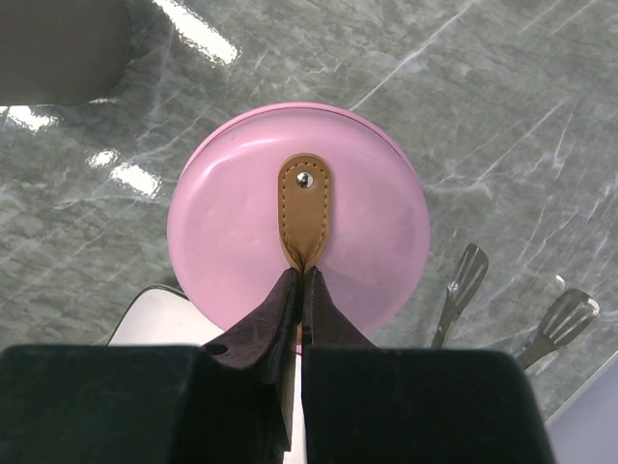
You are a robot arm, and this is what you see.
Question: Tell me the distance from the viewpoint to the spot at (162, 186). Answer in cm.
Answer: about 30.7 centimetres

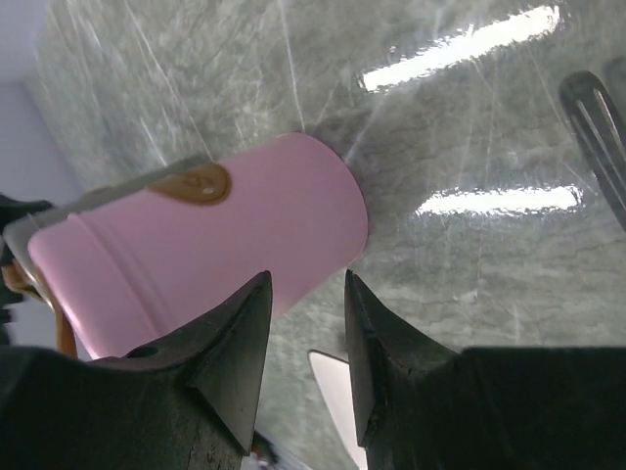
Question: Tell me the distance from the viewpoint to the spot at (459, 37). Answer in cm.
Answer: about 16.2 centimetres

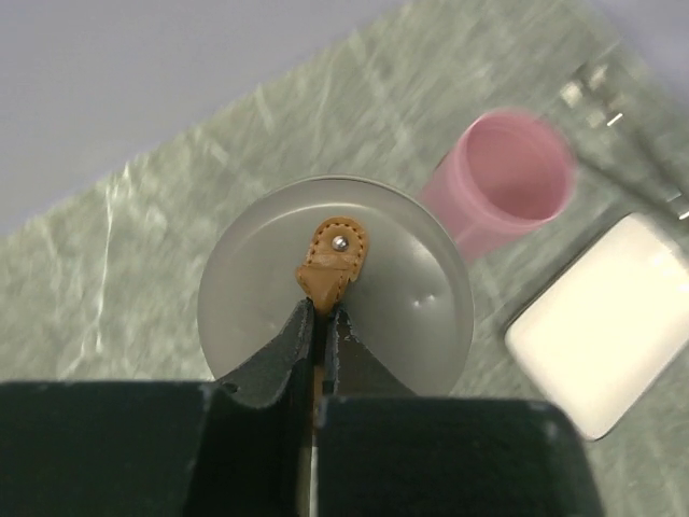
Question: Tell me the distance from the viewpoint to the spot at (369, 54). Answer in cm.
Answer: about 54.6 centimetres

